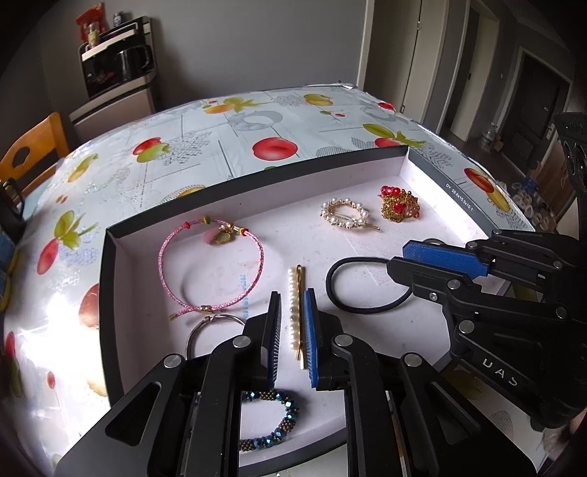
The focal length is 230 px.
Distance from camera to pixel [204, 129]: does it exceed 0.13 m? Answer in JSON.
Answer: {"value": true}
Measure the straight-line distance from pixel [196, 241] to pixel [115, 293]. Report lengths in meters. Answer in JSON.
Answer: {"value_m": 0.077}
Along the optical axis, what's the offset from pixel [145, 312] to pixel [363, 113] (meters)? Answer in JSON.
Answer: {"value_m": 0.230}
If I'm looking through this camera, how far away is pixel [196, 241] (meters)? Answer in JSON.
Answer: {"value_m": 0.166}
Checking: how far is pixel [438, 123] from my camera right now (meters)? Answer in JSON.
Answer: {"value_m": 1.839}
Next, the distance between pixel [204, 129] and pixel [438, 123]. Report lengths in meters. Answer in JSON.
Answer: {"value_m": 2.566}
What's the z-distance of pixel [115, 293] from the camera (meters)? Answer in JSON.
Answer: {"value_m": 0.111}
